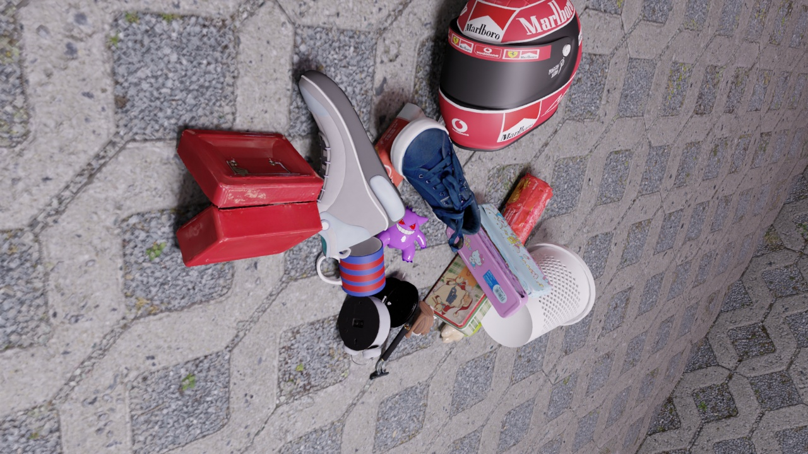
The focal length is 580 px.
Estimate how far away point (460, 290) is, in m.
1.13
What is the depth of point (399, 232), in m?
0.98
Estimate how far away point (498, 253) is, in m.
1.06
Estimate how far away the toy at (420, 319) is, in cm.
112.4
